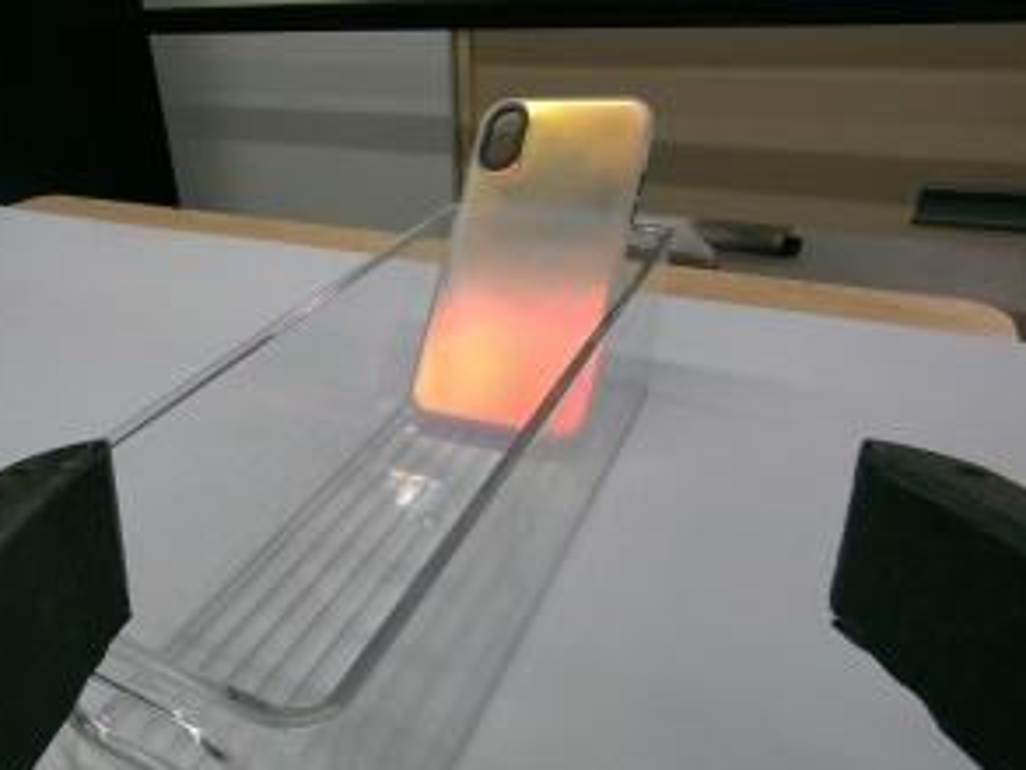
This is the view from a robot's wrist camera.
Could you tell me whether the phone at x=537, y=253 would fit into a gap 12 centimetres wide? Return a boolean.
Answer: True
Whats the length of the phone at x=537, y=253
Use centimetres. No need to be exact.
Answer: 14 centimetres.
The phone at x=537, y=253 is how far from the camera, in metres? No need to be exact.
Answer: 0.31 metres.
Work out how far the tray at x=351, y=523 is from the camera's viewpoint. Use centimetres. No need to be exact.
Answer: 27 centimetres.
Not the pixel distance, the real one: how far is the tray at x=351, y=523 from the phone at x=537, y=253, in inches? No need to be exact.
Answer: 5 inches.
